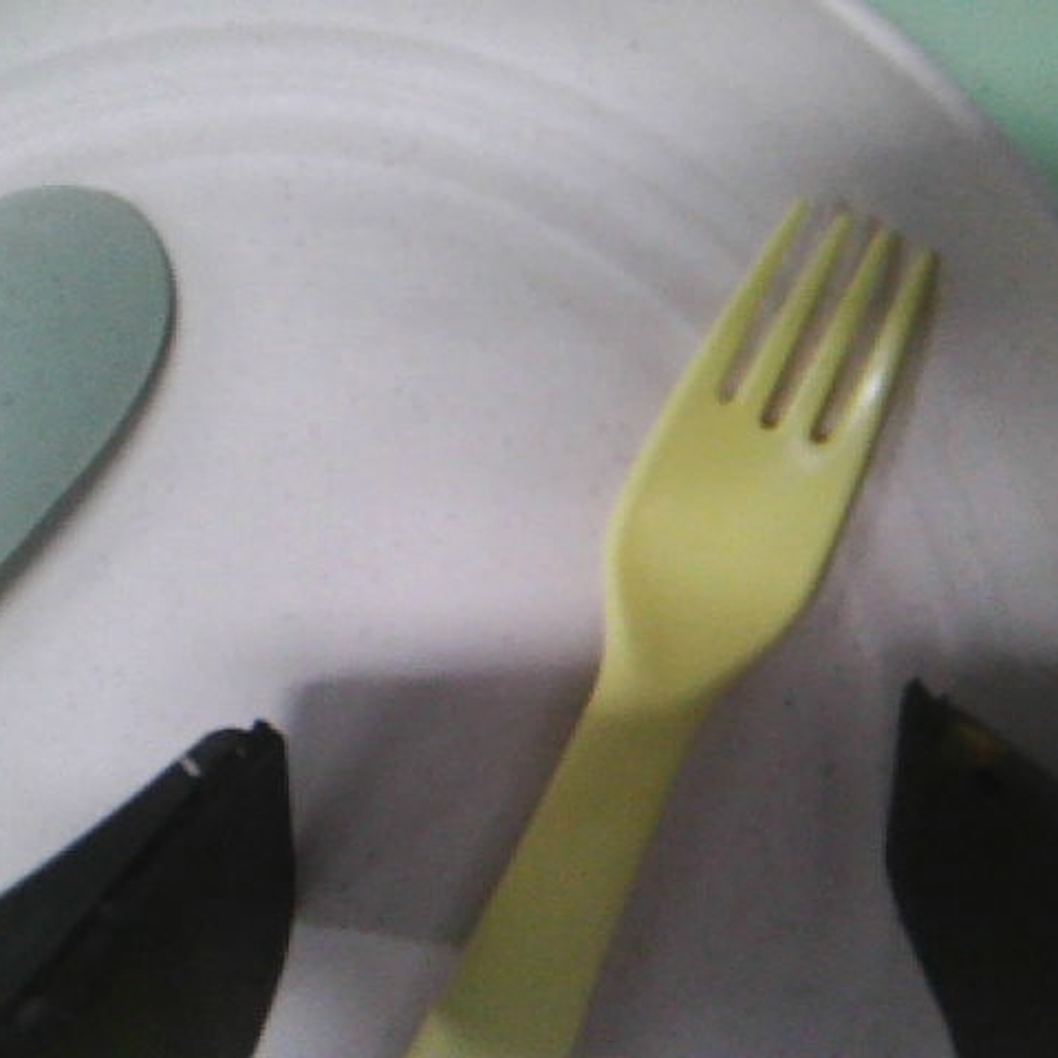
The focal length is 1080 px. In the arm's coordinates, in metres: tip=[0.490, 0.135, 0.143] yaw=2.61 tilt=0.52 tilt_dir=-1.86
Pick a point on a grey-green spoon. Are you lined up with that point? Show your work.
Grey-green spoon: at (20, 329)
Where the gripper would land: (600, 792)
Error right in the image ≈ -0.068 m
Error up in the image ≈ 0.056 m
Image right, in the arm's axes = (cos(yaw), sin(yaw)) = (cos(2.61), sin(2.61)) = (-0.862, 0.507)
Image up, in the arm's axes = (-sin(yaw), cos(yaw)) = (-0.507, -0.862)
Move = error right * image right + error up * image up = -0.068 * (-0.862, 0.507) + 0.056 * (-0.507, -0.862) = (0.030, -0.083) m
New position = tip + move = (0.490, 0.135) + (0.030, -0.083) = (0.520, 0.052) m
Length of the move = sqrt(0.030^2 + (-0.083)^2) = 0.088 m
Lined up (within 0.02 m)? 0.088 >= 0.02, so no
